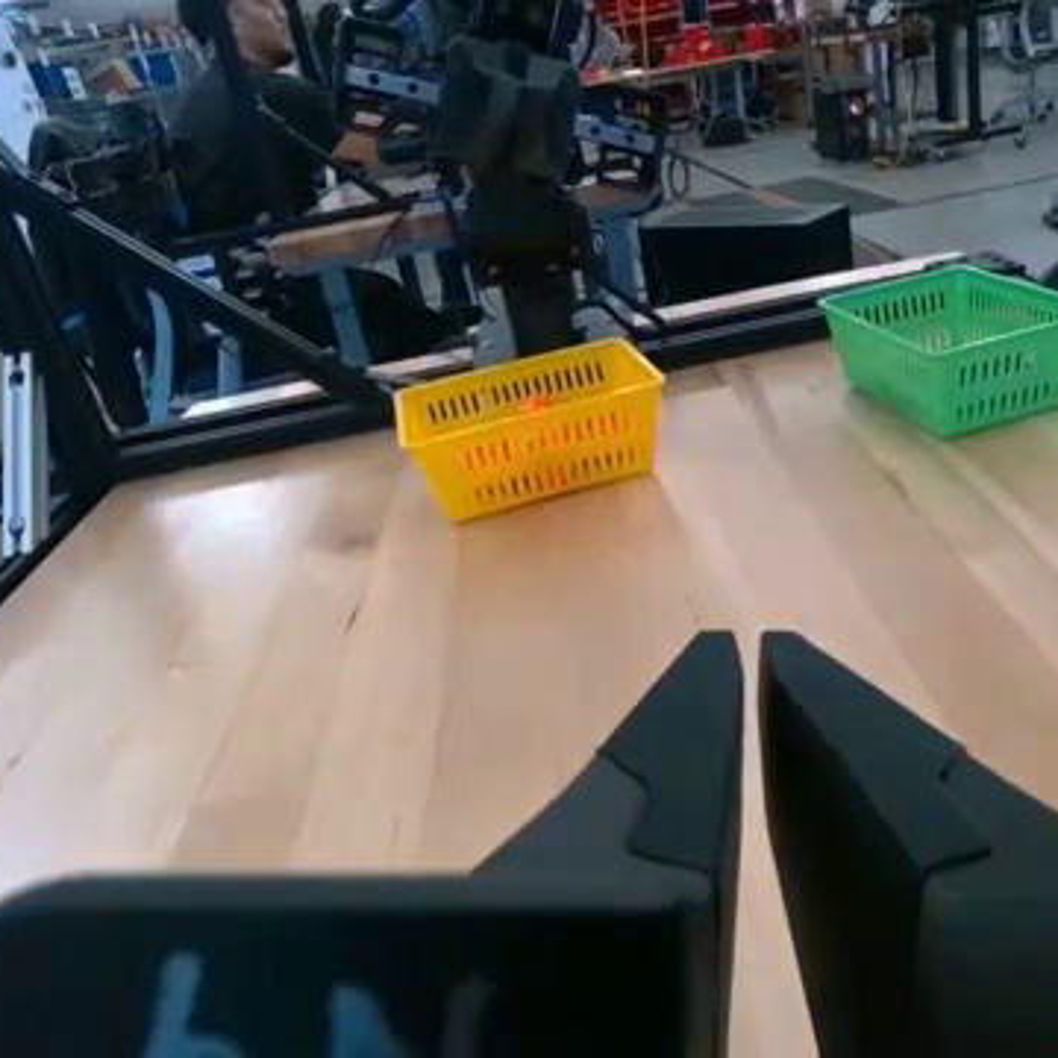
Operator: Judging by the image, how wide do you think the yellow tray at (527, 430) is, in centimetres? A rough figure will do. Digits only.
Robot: 14
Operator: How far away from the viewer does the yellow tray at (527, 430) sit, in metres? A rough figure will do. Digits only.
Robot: 0.53
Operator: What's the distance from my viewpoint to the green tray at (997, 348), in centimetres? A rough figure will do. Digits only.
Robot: 52
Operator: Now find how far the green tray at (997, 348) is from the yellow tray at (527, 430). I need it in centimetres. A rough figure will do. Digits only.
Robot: 26
